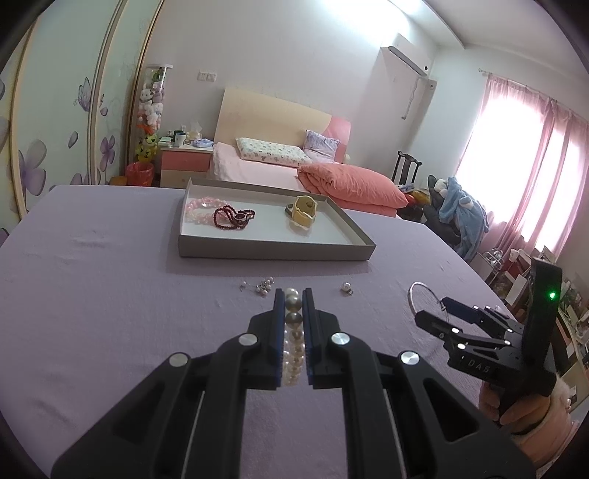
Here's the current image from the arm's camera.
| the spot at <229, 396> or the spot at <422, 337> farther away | The spot at <422, 337> |
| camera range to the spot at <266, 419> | 146 mm |
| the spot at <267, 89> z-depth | 1880 mm |
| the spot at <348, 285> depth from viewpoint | 319 mm |
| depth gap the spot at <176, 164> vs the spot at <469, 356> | 1567 mm |
